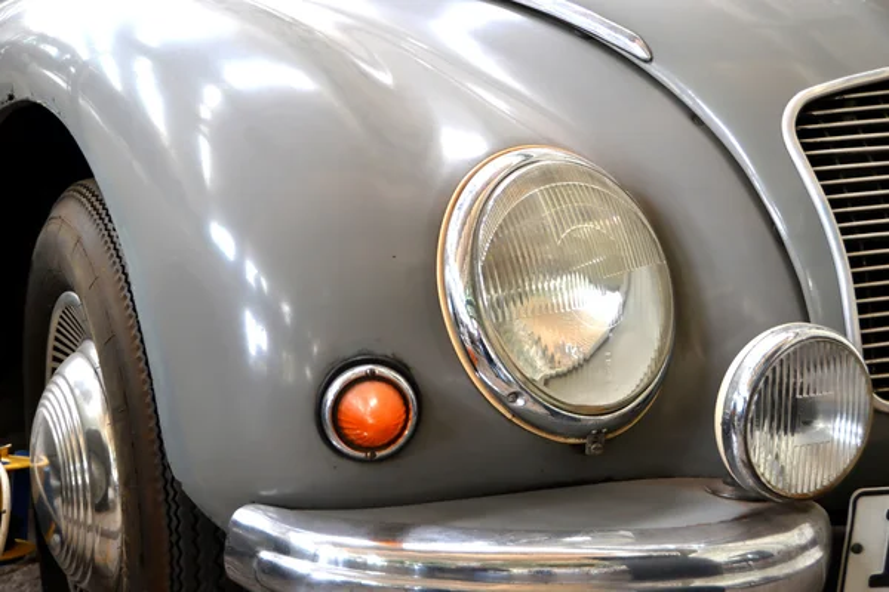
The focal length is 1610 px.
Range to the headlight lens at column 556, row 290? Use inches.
47 inches

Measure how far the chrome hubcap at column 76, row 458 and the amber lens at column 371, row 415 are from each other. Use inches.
15 inches

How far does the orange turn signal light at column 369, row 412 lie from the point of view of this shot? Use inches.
46 inches

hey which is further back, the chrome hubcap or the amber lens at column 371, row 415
the chrome hubcap

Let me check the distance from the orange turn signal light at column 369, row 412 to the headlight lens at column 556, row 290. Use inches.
6 inches

